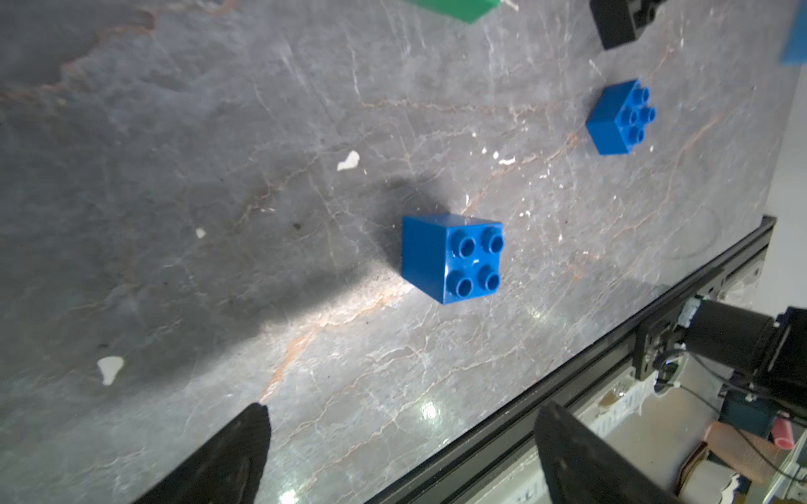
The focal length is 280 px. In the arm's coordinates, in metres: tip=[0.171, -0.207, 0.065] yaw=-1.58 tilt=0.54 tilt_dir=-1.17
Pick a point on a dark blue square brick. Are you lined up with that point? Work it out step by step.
Dark blue square brick: at (451, 257)
Where the gripper would land: (346, 333)
Gap right in the image ≈ 0.036 m
Gap up in the image ≈ 0.042 m
Image right, in the arm's axes = (cos(yaw), sin(yaw)) = (cos(-1.58), sin(-1.58)) = (-0.009, -1.000)
Image up, in the arm's axes = (-sin(yaw), cos(yaw)) = (1.000, -0.009)
Move = gap right × image right + gap up × image up = 0.036 × (-0.009, -1.000) + 0.042 × (1.000, -0.009) = (0.042, -0.036) m
Goal = tip + move = (0.171, -0.207) + (0.042, -0.036) = (0.213, -0.243) m
Distance to move = √(0.042² + (-0.036)²) = 0.055 m
Lined up (within 0.02 m)? 0.055 ≥ 0.02, so no
